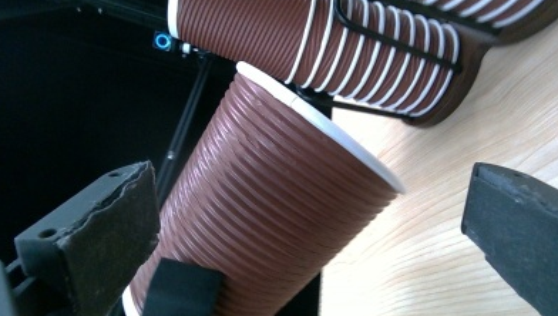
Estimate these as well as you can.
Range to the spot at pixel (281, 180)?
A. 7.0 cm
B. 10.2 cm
B. 10.2 cm
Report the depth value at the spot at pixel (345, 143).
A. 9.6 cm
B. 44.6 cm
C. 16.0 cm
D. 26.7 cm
A. 9.6 cm
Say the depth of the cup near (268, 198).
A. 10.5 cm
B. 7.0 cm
A. 10.5 cm
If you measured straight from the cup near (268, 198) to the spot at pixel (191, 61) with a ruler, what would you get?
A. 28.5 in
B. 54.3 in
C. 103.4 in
B. 54.3 in
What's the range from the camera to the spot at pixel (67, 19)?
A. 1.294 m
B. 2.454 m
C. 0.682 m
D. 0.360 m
A. 1.294 m
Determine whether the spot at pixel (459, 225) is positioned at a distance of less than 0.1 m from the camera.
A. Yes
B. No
B. No
